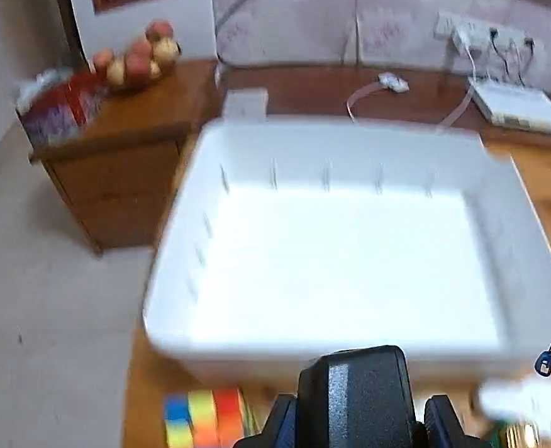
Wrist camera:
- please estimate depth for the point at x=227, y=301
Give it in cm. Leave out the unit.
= 35.5
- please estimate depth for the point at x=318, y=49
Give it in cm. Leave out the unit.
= 125.9
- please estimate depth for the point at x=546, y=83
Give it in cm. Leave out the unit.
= 121.0
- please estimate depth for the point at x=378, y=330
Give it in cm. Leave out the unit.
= 32.1
